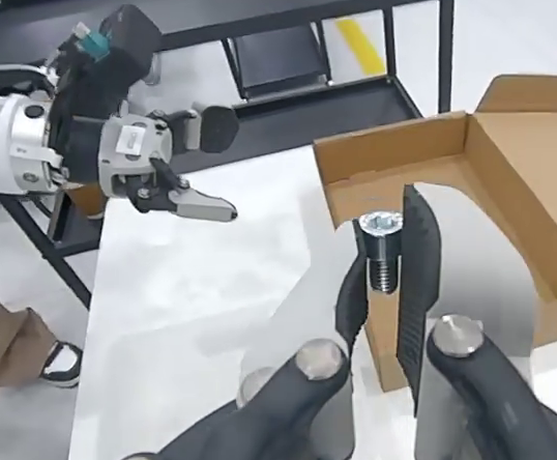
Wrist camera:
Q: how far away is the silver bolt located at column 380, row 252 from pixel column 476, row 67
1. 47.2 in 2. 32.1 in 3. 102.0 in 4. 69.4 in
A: 4. 69.4 in
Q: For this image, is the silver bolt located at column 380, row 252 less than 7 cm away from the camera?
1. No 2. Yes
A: 1. No
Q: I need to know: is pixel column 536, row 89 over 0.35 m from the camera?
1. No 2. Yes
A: 2. Yes
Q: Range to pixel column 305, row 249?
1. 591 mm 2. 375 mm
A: 1. 591 mm
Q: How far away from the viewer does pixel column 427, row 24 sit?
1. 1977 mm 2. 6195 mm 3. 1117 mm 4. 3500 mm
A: 1. 1977 mm
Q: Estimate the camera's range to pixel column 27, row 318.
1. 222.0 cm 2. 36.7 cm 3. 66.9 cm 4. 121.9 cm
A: 4. 121.9 cm
